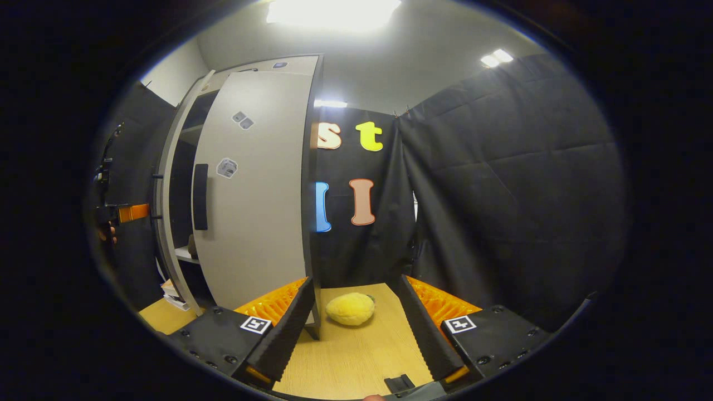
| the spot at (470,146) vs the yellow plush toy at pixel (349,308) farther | the spot at (470,146) |
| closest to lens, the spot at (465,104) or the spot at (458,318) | the spot at (458,318) |
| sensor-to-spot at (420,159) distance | 100.7 cm |
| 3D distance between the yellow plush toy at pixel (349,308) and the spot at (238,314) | 54.5 cm |
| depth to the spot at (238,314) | 6.2 cm |
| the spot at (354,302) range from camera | 52.8 cm |
